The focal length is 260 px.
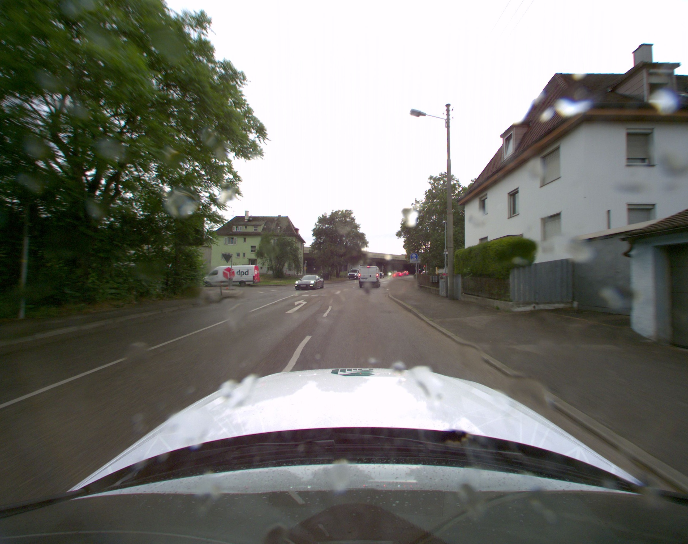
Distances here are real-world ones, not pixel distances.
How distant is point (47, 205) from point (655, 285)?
1558 centimetres

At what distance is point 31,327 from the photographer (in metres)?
6.72

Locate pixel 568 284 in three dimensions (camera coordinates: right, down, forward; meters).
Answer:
(7.29, 0.47, 8.53)

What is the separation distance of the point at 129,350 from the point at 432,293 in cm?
1475

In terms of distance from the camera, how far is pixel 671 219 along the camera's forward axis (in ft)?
17.9

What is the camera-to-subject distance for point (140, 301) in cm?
1126

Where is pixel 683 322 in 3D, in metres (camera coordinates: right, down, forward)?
(6.66, 1.01, 5.12)

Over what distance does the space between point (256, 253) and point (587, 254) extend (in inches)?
1562

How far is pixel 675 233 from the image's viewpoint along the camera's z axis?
16.4ft

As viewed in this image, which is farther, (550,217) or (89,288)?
(550,217)

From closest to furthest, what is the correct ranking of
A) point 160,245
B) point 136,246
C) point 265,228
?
point 136,246
point 160,245
point 265,228

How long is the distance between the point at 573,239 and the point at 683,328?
395 centimetres

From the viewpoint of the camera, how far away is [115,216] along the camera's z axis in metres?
10.3

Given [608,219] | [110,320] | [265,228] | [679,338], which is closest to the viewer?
[679,338]

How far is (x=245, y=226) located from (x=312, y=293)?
3495 cm

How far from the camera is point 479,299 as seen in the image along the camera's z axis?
10.6 meters

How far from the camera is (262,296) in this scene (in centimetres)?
1789

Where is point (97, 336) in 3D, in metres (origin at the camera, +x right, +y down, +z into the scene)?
(-6.65, 1.72, 6.79)

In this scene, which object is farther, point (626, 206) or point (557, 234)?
point (557, 234)

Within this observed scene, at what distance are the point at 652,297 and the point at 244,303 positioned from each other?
14849 millimetres

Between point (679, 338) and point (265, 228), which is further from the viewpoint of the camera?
point (265, 228)

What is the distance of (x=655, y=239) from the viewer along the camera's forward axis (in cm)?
537

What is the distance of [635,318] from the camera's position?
573 cm
